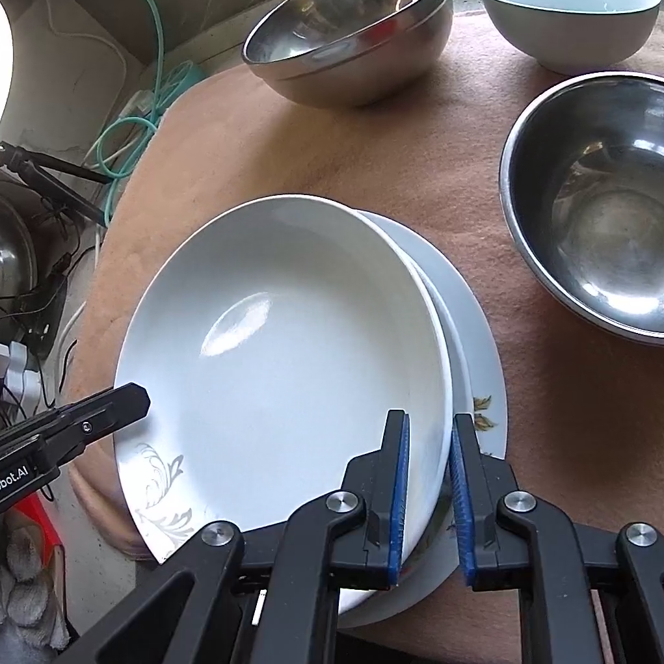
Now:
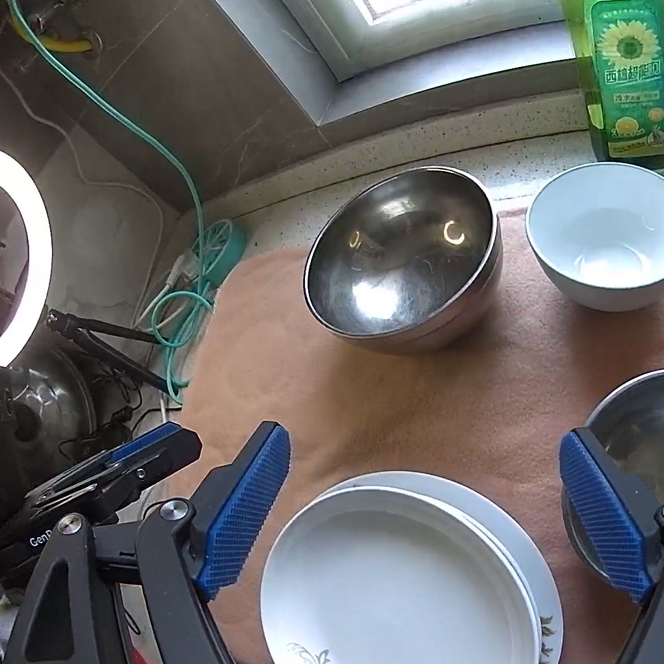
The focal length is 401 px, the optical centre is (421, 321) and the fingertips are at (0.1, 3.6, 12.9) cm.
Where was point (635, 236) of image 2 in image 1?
[596, 6]
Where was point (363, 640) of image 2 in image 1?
[227, 441]
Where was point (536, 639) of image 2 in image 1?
[449, 395]
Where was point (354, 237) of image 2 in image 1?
[304, 6]
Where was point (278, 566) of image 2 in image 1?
[144, 329]
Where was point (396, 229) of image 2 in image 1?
[348, 5]
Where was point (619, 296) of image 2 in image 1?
[571, 25]
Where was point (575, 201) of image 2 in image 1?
out of view
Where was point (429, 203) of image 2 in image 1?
out of view
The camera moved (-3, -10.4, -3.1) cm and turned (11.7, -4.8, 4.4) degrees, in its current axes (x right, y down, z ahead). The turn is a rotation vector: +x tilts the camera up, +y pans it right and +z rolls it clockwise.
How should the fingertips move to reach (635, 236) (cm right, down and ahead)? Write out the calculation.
Same point in image 1: (596, 6)
Lens distortion: too large to triangulate
Depth by eye ≈ 23.9 cm
Right of the camera ≈ 14.5 cm
Down from the camera ≈ -5.8 cm
Offset = (right, down, depth) − fingertips = (14.5, -5.8, 23.9) − (0.1, 3.6, 12.9) = (14.4, -9.4, 11.0) cm
Would closing now pinch that exact spot? no
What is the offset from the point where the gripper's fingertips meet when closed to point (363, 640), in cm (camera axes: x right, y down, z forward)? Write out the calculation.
Same point in image 1: (227, 441)
Lens distortion: too large to triangulate
Depth by eye ≈ 19.6 cm
Right of the camera ≈ -3.7 cm
Down from the camera ≈ 20.6 cm
Offset = (right, down, depth) − fingertips = (-3.7, 20.6, 19.6) − (0.1, 3.6, 12.9) = (-3.8, 17.0, 6.7) cm
Would closing now pinch that exact spot? no
